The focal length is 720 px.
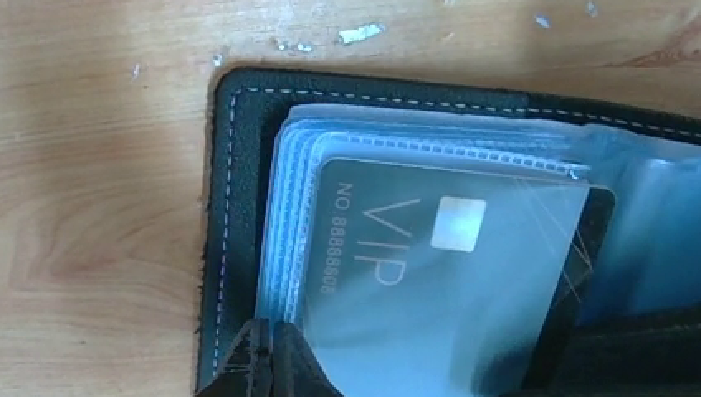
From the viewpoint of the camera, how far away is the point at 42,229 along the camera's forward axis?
129 mm

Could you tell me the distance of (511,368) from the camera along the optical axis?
15.1cm

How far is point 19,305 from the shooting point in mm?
134

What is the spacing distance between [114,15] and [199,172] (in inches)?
1.28

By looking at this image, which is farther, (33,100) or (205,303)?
(205,303)

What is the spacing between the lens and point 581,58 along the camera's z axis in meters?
0.155

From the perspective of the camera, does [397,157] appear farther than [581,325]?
No

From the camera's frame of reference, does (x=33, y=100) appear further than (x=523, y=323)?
No

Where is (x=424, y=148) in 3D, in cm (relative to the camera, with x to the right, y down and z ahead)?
(1.3, -0.9, 13.1)

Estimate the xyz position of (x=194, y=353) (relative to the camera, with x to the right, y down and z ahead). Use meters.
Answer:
(-0.034, 0.034, 0.152)

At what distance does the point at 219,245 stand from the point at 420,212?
0.040 metres

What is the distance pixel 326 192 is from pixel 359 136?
0.012m

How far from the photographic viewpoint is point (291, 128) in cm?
12.8

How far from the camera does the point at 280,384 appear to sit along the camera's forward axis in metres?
0.105

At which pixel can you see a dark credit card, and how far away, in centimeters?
(440, 277), 14.0 centimeters

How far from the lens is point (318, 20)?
5.17 inches

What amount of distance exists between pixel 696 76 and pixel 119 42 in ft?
0.408

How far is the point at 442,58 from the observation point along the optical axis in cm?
14.3
